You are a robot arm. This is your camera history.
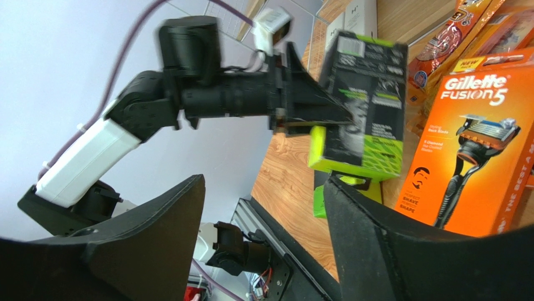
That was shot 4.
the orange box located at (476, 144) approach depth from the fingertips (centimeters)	8.9
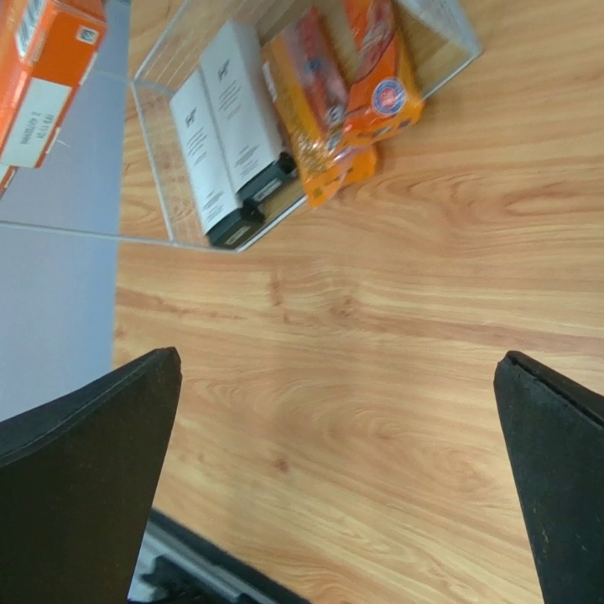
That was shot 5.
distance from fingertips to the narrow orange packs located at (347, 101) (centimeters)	34.9
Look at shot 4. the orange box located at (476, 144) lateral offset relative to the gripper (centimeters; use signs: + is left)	-20.9
